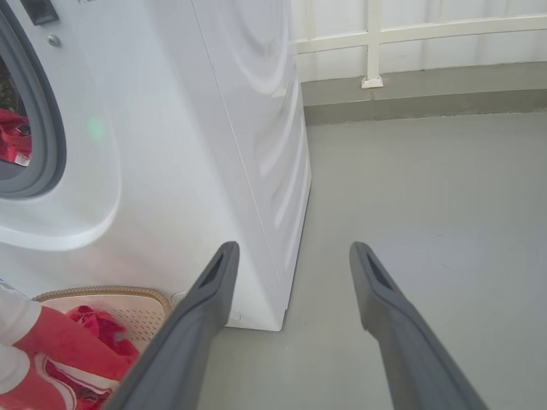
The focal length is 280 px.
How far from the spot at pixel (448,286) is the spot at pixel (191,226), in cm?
~41.6cm
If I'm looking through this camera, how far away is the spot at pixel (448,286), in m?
About 0.441m.
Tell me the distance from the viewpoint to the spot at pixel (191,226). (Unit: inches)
Around 11.1in.
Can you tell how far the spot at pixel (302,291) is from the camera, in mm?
492mm or so.
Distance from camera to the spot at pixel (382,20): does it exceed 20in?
yes
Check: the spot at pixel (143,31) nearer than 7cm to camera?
no
